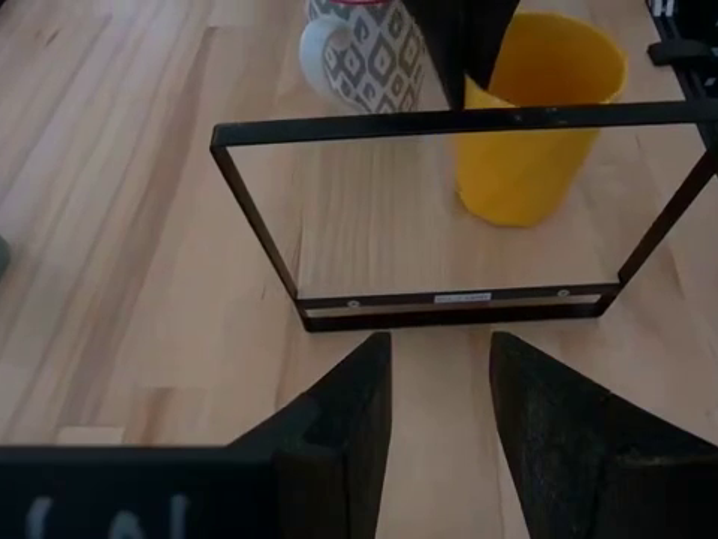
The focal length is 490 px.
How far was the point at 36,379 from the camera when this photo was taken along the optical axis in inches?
13.40

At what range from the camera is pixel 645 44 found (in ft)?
1.511

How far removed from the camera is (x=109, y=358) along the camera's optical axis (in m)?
0.342

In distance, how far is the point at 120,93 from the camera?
489mm

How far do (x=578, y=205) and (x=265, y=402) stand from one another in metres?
0.244

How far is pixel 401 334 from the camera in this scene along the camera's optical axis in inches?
12.95

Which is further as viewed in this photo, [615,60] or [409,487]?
[409,487]

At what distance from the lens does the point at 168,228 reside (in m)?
0.397

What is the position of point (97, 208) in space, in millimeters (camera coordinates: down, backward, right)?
(-49, -414, -211)

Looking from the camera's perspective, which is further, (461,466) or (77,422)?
(77,422)

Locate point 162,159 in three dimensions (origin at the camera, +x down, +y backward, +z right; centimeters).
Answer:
(-9.5, -43.7, -16.9)

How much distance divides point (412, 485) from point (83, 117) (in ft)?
1.441

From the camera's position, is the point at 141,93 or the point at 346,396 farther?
the point at 141,93

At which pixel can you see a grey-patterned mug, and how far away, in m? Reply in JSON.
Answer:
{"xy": [368, 60], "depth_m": 0.305}

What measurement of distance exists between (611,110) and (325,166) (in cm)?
21.8

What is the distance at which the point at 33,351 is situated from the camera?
352 millimetres

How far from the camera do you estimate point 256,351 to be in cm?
33.4

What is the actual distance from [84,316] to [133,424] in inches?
3.74
